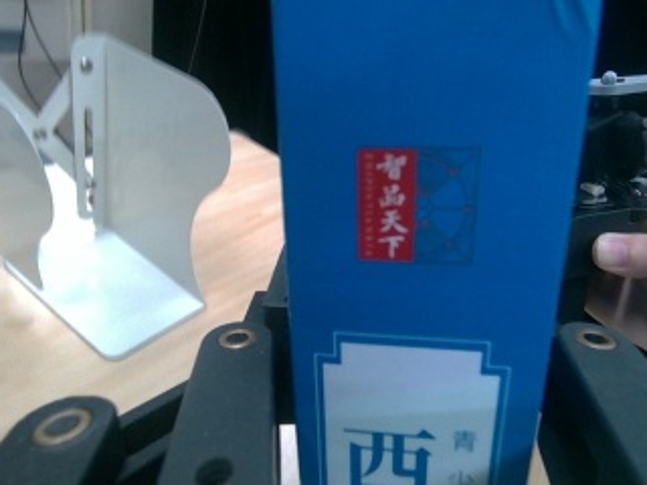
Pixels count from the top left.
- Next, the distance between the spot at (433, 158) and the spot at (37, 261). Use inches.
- 12.6 in
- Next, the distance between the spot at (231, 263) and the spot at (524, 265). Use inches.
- 15.1 in
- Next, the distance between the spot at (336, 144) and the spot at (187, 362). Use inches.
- 11.8 in
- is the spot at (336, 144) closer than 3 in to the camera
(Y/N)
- Y
